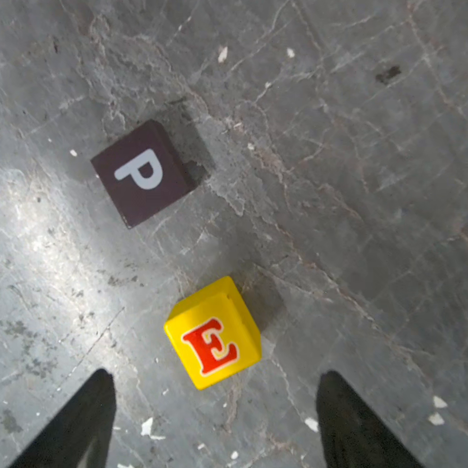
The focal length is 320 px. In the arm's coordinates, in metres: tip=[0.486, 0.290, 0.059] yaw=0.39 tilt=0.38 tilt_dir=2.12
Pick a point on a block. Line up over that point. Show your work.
Block: pixel (140, 170)
Where the gripper would land: (226, 340)
Gap right in the picture ~ -0.034 m
Gap up in the picture ~ 0.059 m
Picture right, in the arm's axes = (cos(yaw), sin(yaw)) = (cos(0.39), sin(0.39)) = (0.925, 0.380)
Picture up, in the arm's axes = (-sin(yaw), cos(yaw)) = (-0.380, 0.925)
Move = gap right * picture right + gap up * picture up = -0.034 * (0.925, 0.380) + 0.059 * (-0.380, 0.925) = (-0.054, 0.042) m
Goal = tip + move = (0.486, 0.290) + (-0.054, 0.042) = (0.432, 0.332) m
Length of the move = sqrt((-0.054)**2 + 0.042**2) = 0.068 m
Lined up already (within 0.02 m)? 0.068 >= 0.02, so no
